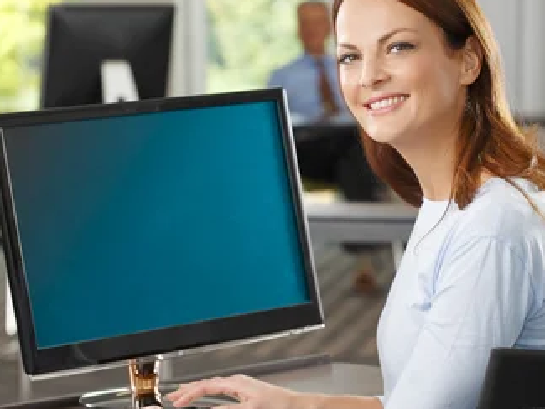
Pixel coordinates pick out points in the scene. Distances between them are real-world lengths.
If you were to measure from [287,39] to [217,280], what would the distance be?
24.2 feet

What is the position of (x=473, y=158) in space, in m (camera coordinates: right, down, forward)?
(0.25, -0.06, 1.93)

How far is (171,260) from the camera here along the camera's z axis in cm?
223

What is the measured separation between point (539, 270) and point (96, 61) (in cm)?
326

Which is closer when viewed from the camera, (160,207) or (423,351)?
(423,351)

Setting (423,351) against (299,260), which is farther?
(299,260)

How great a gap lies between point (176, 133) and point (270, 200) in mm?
173

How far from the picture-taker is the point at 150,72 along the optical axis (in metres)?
5.00

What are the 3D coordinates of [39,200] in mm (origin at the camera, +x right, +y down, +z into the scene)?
(-312, -6, 2135)

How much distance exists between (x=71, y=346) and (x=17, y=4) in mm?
7779

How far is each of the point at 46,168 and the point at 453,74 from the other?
0.57 m

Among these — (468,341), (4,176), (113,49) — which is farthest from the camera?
(113,49)

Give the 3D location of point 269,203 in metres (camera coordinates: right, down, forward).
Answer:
(0.00, 0.00, 2.31)

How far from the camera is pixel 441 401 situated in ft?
5.65

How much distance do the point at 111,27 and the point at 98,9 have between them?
0.08m

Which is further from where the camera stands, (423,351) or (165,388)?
(165,388)

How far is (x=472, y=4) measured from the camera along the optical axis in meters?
1.94

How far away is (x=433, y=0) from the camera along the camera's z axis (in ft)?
6.27

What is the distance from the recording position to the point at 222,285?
7.40 feet

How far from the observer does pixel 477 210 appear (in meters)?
1.81

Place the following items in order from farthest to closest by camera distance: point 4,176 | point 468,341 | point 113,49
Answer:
1. point 113,49
2. point 4,176
3. point 468,341

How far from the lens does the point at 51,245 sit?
7.01ft

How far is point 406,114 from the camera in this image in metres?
1.94
